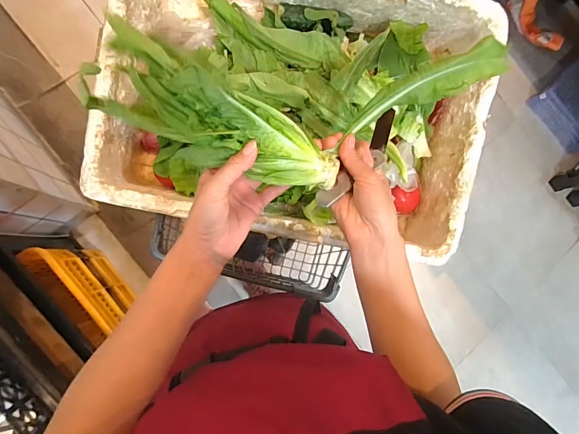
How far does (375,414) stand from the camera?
233mm

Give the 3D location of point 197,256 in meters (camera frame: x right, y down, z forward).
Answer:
(-0.085, 0.036, 0.331)

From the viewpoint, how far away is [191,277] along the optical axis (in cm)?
33.1

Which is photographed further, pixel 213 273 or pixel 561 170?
pixel 561 170

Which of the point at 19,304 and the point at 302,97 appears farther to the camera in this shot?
the point at 19,304

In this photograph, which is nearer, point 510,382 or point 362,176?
point 362,176

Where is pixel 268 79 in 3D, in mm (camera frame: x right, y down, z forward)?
(-28, -182, 476)

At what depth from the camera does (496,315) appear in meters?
1.52

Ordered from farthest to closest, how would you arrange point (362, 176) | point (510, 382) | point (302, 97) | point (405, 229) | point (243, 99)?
1. point (510, 382)
2. point (405, 229)
3. point (302, 97)
4. point (362, 176)
5. point (243, 99)

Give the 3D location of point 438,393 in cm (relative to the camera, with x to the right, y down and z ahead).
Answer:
(15.0, 17.8, 36.3)

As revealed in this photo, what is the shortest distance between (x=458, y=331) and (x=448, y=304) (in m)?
0.13

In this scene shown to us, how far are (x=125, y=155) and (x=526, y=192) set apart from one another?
5.526 feet

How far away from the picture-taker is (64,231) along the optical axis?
3.894 ft

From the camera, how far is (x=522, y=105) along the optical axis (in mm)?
1600

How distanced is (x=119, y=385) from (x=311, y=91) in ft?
1.34

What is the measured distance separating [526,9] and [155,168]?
71.53 inches

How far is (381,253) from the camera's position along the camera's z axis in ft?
1.17

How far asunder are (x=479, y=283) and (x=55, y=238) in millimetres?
1584

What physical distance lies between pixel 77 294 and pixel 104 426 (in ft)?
2.22

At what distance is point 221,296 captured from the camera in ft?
4.24

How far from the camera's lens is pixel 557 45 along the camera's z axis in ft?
5.01

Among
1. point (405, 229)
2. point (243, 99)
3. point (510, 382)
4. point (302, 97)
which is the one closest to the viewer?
point (243, 99)

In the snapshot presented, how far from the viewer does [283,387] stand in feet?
0.92
